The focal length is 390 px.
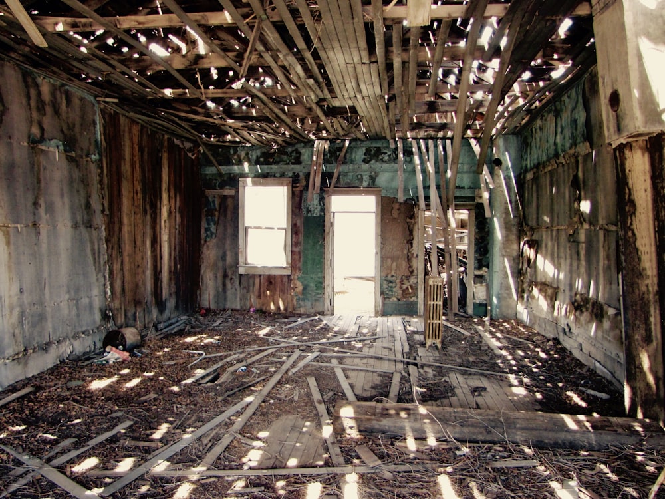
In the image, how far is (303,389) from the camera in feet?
13.5

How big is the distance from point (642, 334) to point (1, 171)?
5.98 m

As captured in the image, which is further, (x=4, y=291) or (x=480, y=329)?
(x=480, y=329)

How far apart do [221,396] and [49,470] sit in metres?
1.50

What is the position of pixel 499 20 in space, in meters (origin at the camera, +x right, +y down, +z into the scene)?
(1.56, -2.13, 3.65)

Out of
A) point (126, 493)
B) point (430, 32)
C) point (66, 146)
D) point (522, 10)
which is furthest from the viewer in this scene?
point (66, 146)

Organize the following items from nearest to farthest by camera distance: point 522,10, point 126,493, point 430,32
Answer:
point 126,493, point 522,10, point 430,32

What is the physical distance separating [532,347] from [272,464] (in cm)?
425

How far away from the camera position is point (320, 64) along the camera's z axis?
14.5ft

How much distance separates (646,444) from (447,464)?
1434 mm

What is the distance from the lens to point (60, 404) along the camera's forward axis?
3693 millimetres

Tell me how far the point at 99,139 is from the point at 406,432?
5199 millimetres

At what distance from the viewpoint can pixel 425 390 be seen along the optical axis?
13.5ft

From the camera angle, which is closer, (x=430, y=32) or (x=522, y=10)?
(x=522, y=10)

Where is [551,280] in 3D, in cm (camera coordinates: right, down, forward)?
(325, 46, 580)

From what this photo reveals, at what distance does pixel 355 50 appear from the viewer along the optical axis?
3.83 metres

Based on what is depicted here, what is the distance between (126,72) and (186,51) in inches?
32.8

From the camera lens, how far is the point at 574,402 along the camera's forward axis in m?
3.78

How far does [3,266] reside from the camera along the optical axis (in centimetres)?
394

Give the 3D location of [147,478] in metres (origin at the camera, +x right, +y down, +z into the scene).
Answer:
(-1.23, 1.52, 2.60)

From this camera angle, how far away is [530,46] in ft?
12.3

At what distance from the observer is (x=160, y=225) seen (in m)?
6.62

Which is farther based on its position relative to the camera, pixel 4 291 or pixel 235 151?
pixel 235 151
